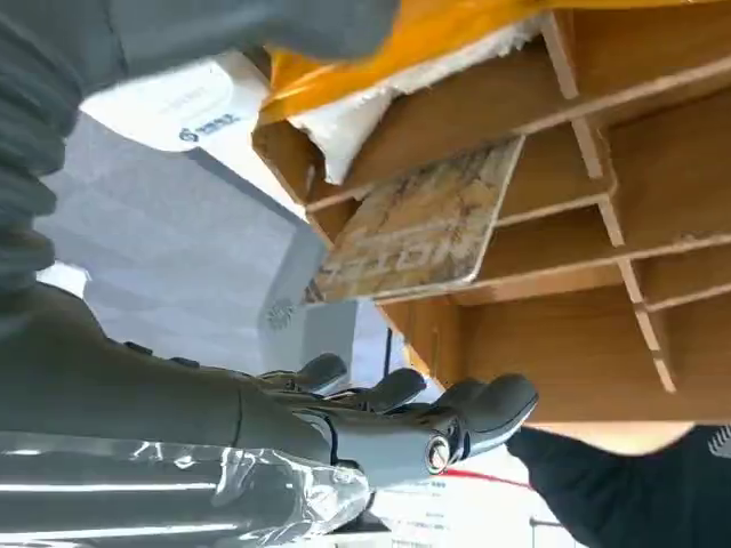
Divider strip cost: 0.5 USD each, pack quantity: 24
Please tell me the depth of the card at (418, 223) as seen from the camera. A rough figure will do. Tell me briefly. 134 mm from the camera.
the surface at (192, 90) or the surface at (583, 224) nearer to camera
Tell me briefly. The surface at (583, 224), by the look of it.
Let me check the distance from the card at (418, 223) to the surface at (192, 90). A rough figure will do. Tell me briefly. Roughly 137 mm.
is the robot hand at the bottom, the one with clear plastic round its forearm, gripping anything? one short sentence No, its fingers are extended and it isn't visibly gripping anything.
What is the distance between the camera and the surface at (436, 215)? A rough figure will do. Tell me briefly. Its depth is about 133 mm.
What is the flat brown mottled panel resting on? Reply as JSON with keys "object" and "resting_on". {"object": "flat brown mottled panel", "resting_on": "wooden compartment dividers"}
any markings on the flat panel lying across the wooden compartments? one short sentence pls It has a mottled brown pattern with large pale lettering on it.
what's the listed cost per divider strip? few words 0.5 USD each
